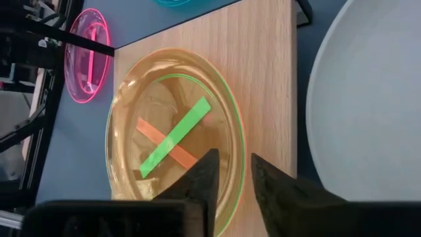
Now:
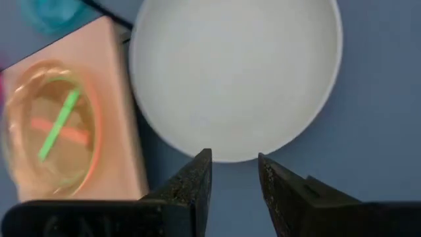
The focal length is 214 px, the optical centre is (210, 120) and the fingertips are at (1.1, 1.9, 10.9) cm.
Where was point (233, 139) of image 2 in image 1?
out of view
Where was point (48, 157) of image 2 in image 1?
[150, 176]
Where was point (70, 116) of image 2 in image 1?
[191, 134]
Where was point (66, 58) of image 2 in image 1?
[200, 47]
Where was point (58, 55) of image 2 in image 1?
[188, 42]
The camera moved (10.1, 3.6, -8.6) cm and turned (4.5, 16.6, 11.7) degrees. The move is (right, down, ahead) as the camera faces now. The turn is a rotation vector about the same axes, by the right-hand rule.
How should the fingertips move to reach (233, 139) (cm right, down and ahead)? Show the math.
Match in image 1: out of view, so can't triangulate
Depth ≈ 20.4 cm
Right of the camera = (x - centre x) · depth / focal length = (233 - 210) · 20.4 / 214 = 2.2 cm
Down from the camera = (y - centre y) · depth / focal length = (139 - 120) · 20.4 / 214 = 1.8 cm
From the fingertips = (right, down, depth) - fingertips = (2.2, 1.8, 20.4) - (1.1, 1.9, 10.9) = (1.1, -0.1, 9.5) cm
Would closing now pinch that exact spot? no
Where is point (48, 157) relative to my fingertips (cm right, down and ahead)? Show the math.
Match in image 1: (150, 176)
Lens distortion: small
Without the rotation = (150, 176) rotated by (-4.5, -16.6, -11.7) degrees = (90, 223)
Parallax in y = 223 - 157 = 66 px
Pixels from centre = 223 - 120 = 103 px
Depth = (focal length · move down - pixels from centre · move ahead) / parallax = (214 · 3.6 - 103 · (-8.6)) / 66 = (770.4 - (-885.8)) / 66 = 1656.2 / 66 = 25.1 cm
Right of the camera ≈ -19.3 cm
Down from the camera ≈ 4.5 cm
From the fingertips = (right, down, depth) - fingertips = (-19.3, 4.5, 25.1) - (1.1, 1.9, 10.9) = (-20.4, 2.6, 14.2) cm
Would closing now pinch that exact spot? no
